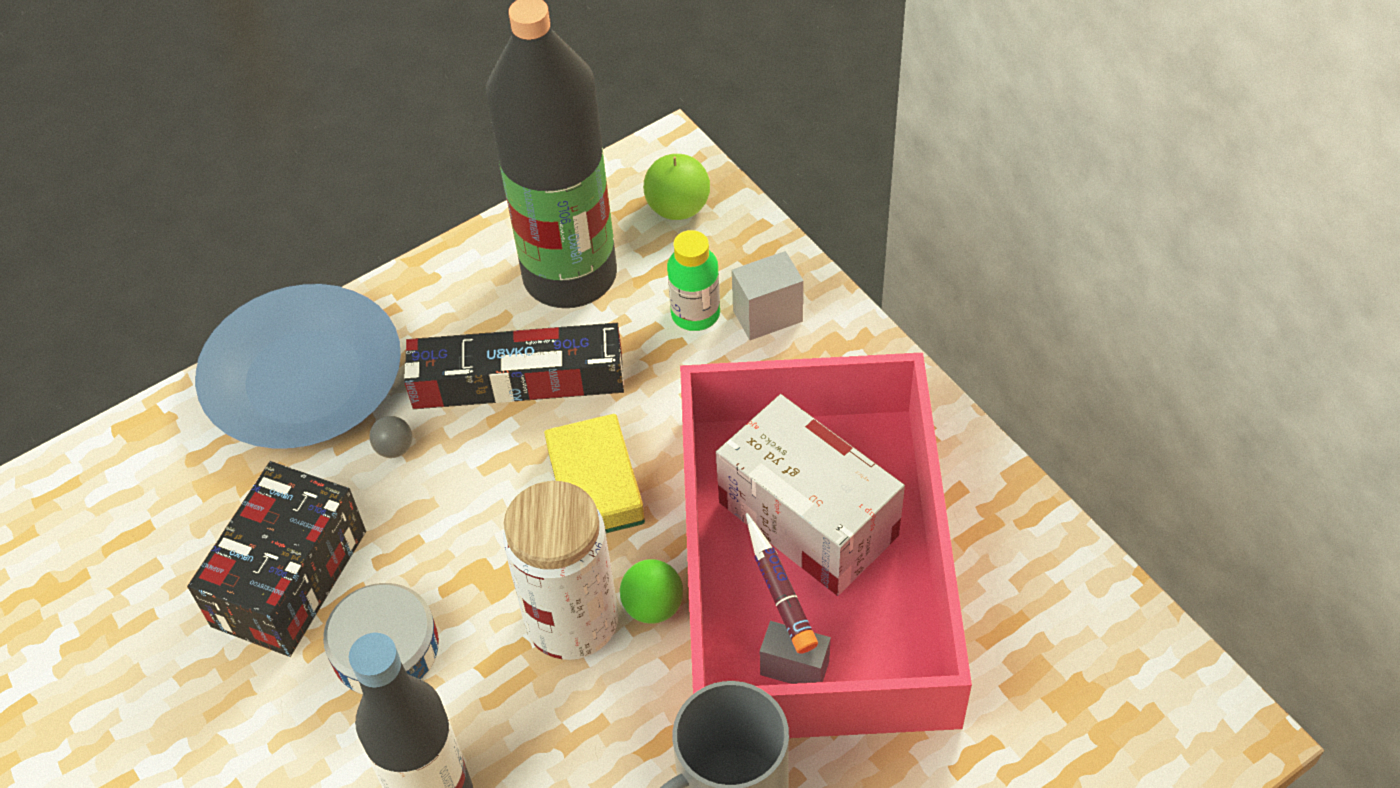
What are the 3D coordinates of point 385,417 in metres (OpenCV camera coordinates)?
(-0.265, 0.020, 1.411)

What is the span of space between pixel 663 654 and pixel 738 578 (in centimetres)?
8.8

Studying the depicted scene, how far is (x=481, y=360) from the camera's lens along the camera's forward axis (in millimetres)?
1431

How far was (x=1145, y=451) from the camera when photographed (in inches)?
71.86

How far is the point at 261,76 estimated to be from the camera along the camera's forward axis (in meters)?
2.75

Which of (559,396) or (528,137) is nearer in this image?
(528,137)

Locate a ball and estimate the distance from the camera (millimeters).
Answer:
(390, 437), 1399 millimeters

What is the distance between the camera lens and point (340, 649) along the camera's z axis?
4.203ft

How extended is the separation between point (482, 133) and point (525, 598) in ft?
5.05

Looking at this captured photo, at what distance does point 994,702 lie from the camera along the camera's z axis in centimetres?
127.3

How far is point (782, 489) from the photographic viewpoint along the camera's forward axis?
51.07 inches

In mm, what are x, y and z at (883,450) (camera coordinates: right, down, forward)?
(154, 47, 1407)

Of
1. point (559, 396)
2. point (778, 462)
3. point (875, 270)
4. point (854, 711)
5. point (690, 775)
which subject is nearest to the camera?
point (690, 775)

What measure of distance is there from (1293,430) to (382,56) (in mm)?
1714

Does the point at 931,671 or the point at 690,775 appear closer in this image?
the point at 690,775

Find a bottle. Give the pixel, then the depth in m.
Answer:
[552, 162], 1.362 m

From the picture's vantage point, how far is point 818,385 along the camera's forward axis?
1.39 m

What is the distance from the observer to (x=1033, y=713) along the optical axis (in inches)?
49.85

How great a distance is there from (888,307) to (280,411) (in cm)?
95.8
